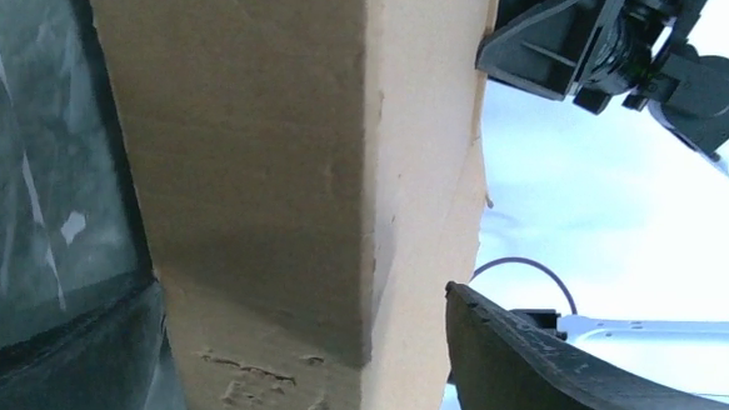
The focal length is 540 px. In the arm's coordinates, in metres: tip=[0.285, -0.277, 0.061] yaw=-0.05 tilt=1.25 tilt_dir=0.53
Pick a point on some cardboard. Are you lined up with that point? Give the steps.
Cardboard: at (291, 35)
Going straight down, the gripper lands at: (153, 261)
Gap right in the image ≈ -0.026 m, after correcting for the viewing angle (in raw pixels, the point is right of the landing spot)
Gap up in the image ≈ 0.067 m
Image right, in the arm's axes = (cos(yaw), sin(yaw)) = (cos(-0.05), sin(-0.05)) = (0.999, -0.050)
Image up, in the arm's axes = (-sin(yaw), cos(yaw)) = (0.050, 0.999)
Move = gap right · image right + gap up · image up = -0.026 · (0.999, -0.050) + 0.067 · (0.050, 0.999) = (-0.023, 0.068) m
Target = tip + move = (0.285, -0.277) + (-0.023, 0.068) = (0.262, -0.209) m
Length of the move = √((-0.023)² + 0.068²) = 0.072 m
Lined up (within 0.02 m)? 0.072 ≥ 0.02, so no
